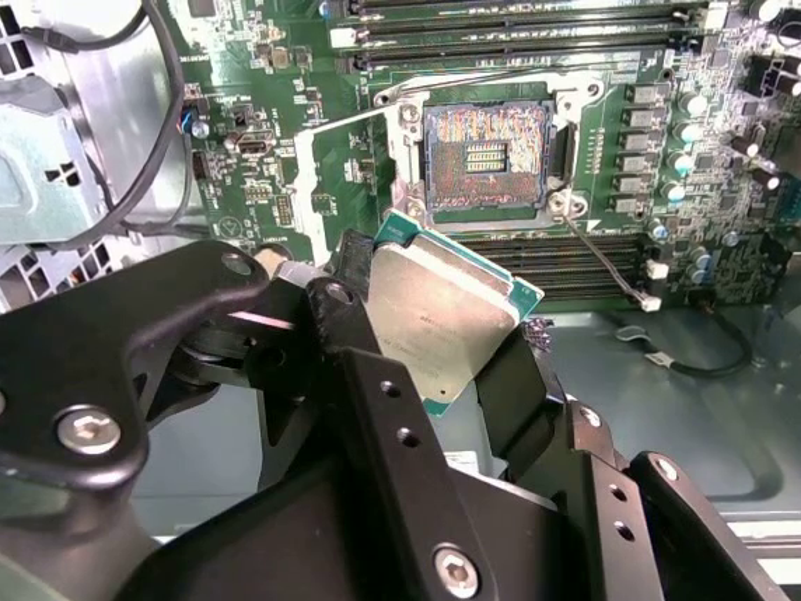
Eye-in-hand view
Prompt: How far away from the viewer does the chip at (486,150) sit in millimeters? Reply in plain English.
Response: Along the camera's viewing axis, the chip at (486,150) is 261 mm out.

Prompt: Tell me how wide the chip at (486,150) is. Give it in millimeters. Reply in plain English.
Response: To fit around the chip at (486,150), the fingers should spread 58 mm.

